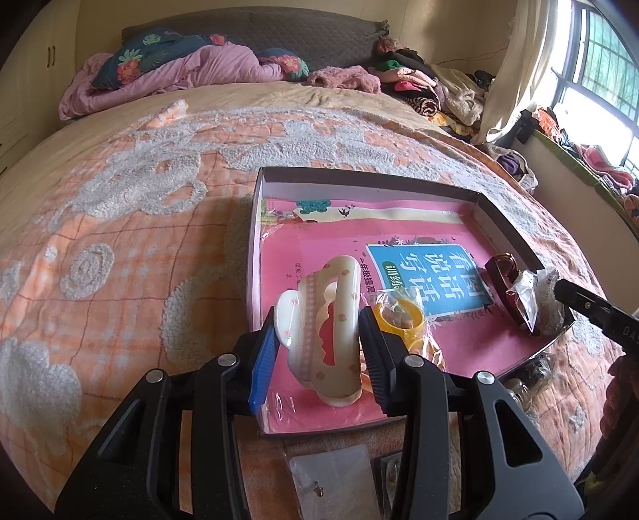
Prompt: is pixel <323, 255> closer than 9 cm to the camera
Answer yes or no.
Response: No.

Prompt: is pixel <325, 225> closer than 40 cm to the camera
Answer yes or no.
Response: Yes.

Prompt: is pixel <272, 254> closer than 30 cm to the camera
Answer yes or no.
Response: Yes.

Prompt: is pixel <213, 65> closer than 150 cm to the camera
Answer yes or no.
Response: Yes.

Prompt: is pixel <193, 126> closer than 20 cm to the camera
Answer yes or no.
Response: No.

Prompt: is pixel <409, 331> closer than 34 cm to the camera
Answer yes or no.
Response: Yes.

